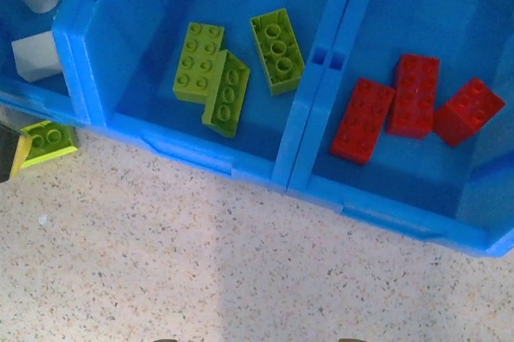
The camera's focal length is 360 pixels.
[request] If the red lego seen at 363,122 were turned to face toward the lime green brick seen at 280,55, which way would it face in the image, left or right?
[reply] left
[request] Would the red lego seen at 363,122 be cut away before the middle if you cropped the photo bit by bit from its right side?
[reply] yes
